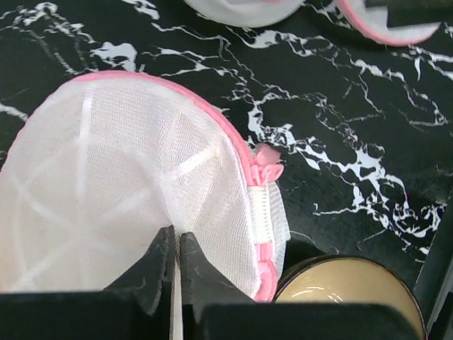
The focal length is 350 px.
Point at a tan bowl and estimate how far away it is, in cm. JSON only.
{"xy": [345, 289], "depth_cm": 28.9}
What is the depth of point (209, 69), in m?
0.33
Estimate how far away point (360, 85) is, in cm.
34.1
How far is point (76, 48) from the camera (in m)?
0.32
